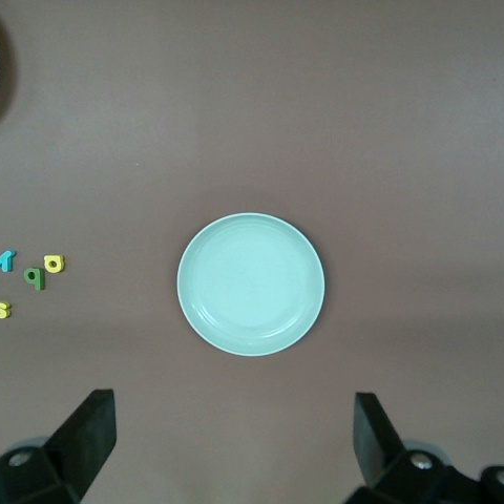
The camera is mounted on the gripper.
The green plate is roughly 20.0 cm across.
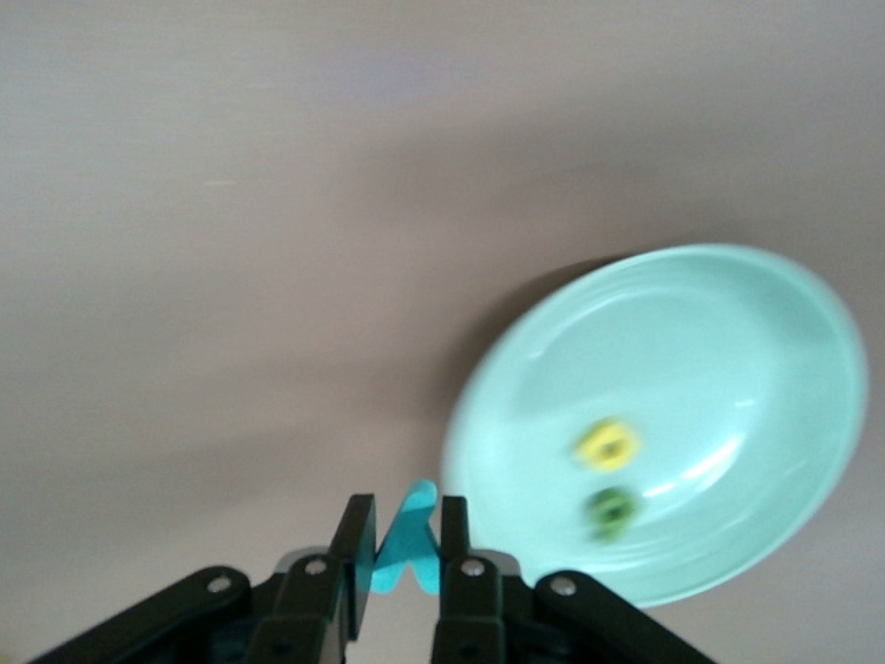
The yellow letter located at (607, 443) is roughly 2.8 cm across.
